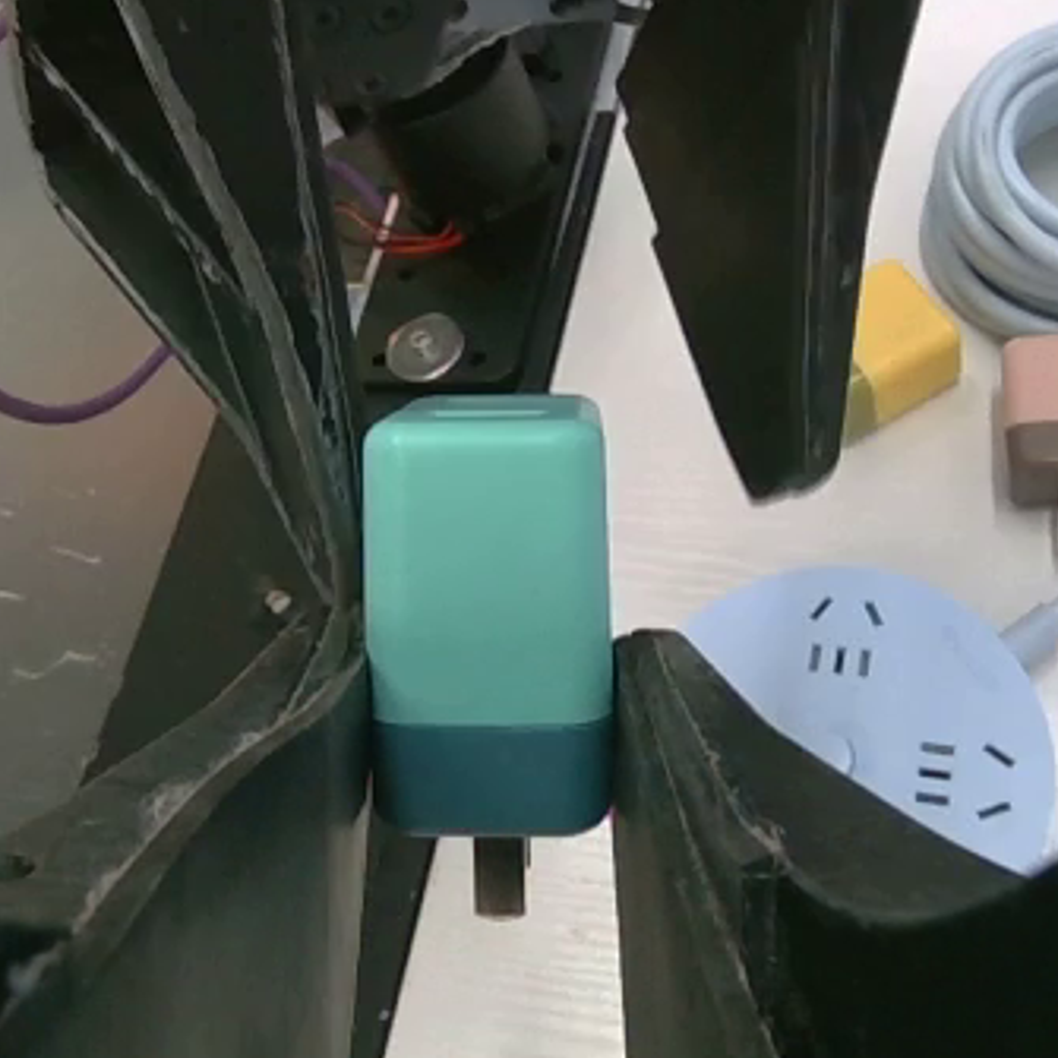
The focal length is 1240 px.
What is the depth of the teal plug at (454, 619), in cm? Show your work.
Actual size ~ 2.5 cm
Opposite edges: (367, 619), (607, 619)
Size in pixels = 607 - 367 = 240 px
Distance from the camera = focal length * actual size / size in pixels = 1240 * 2.5 / 240 = 12.9 cm
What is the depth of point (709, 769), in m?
0.094
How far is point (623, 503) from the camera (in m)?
0.400
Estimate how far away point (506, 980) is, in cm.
33.6
